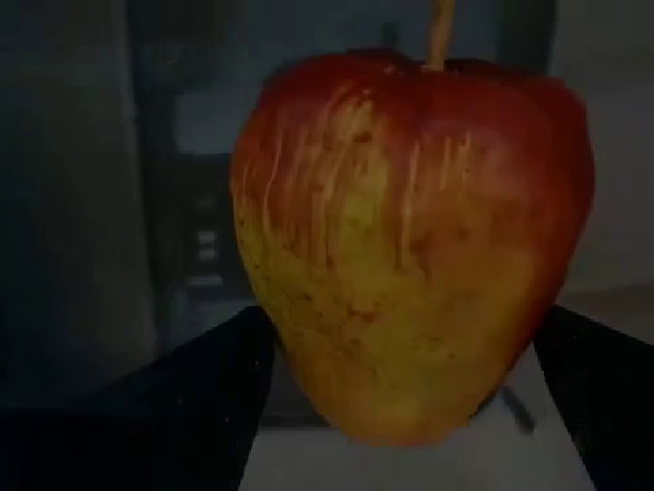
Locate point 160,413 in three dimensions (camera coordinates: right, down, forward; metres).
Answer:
(-0.022, 0.022, 0.060)

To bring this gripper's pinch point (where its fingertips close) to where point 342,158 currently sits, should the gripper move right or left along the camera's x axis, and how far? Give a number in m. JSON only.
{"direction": "left", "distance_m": 0.019}

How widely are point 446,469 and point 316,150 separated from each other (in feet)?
0.489

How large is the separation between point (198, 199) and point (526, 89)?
0.102m

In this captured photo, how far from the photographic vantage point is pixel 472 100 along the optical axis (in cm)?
6.8

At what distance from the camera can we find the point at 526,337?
0.085 meters

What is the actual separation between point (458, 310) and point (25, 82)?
0.445 feet

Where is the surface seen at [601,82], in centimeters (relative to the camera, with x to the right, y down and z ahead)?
(8.3, -4.9, 12.5)

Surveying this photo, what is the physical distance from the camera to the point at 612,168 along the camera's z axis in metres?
0.132

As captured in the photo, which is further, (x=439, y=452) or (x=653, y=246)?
(x=439, y=452)

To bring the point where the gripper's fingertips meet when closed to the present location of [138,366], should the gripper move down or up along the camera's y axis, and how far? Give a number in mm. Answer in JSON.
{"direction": "down", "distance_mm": 22}

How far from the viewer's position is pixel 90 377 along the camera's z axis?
160 millimetres

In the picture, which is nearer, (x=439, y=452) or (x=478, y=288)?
(x=478, y=288)

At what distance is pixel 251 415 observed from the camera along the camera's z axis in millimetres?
91

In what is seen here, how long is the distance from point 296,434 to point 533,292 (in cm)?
11.8

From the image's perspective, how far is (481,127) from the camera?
0.067m

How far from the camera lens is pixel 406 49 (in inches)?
4.92

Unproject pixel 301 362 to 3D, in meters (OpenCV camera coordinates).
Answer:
(-0.005, 0.024, 0.093)

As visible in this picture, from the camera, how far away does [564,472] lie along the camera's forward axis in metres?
0.167

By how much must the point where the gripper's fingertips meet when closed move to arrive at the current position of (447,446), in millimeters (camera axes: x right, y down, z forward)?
(25, 58, 57)

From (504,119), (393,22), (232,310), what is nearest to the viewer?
(504,119)

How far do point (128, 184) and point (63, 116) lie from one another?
0.083ft

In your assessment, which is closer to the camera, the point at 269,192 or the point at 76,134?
the point at 269,192

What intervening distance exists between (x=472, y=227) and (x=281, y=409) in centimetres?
11.8

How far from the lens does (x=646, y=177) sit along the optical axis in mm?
132

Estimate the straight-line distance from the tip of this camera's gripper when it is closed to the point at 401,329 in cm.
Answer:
3.1

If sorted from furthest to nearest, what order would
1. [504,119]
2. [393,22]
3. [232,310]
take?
[232,310]
[393,22]
[504,119]
